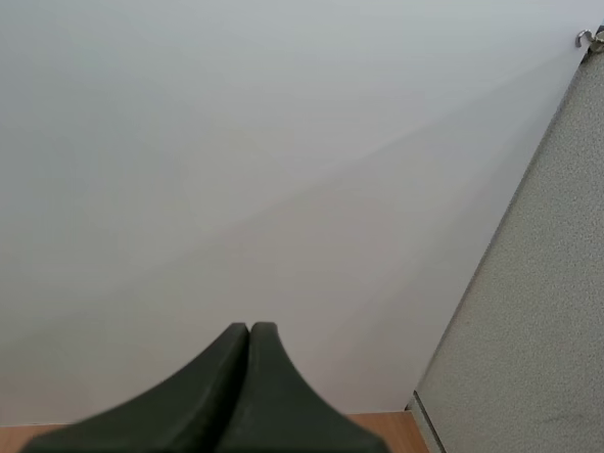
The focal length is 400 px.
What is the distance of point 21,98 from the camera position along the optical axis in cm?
34.6

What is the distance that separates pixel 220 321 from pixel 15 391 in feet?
0.992

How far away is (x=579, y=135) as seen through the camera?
1.447 ft

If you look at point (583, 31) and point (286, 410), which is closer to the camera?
point (286, 410)

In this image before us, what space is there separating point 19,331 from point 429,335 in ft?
1.879

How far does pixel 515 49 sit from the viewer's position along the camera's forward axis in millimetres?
414

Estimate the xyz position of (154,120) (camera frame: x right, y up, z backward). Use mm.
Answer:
(-141, 102, -378)

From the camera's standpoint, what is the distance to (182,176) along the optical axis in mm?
413

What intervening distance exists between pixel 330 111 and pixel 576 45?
0.276 metres

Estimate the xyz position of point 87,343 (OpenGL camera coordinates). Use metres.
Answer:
(-0.282, -0.153, -0.511)

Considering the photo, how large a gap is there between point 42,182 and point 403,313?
0.486 meters

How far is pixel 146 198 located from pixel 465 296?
0.464 m

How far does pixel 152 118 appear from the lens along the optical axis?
0.377 meters

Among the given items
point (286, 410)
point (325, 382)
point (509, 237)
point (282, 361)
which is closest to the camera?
point (286, 410)

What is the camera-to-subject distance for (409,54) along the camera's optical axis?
39.4 centimetres

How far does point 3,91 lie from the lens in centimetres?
34.0

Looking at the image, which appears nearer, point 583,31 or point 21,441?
point 583,31

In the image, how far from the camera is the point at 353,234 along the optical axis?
495 millimetres

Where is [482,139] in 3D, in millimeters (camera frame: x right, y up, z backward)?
(210, 101, -462)

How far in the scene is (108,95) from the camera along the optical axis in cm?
35.9

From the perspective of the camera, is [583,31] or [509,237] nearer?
[583,31]

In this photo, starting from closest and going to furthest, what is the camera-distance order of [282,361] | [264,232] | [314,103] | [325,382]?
[282,361] → [314,103] → [264,232] → [325,382]

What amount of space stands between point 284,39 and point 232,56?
0.165ft
